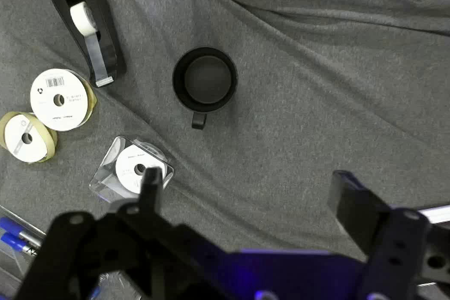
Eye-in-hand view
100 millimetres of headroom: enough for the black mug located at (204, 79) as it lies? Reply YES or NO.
YES
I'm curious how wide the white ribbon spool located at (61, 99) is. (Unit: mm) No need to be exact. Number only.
105
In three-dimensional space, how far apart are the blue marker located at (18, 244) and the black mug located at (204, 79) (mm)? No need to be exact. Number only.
449
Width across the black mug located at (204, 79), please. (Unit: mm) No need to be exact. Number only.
92
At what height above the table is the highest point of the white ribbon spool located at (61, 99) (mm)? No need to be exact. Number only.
17
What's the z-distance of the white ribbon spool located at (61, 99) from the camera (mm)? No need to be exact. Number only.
518
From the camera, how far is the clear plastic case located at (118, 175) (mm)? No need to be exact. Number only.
517
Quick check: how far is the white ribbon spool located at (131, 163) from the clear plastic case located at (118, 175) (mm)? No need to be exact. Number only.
33
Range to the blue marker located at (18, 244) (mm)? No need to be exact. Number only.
575
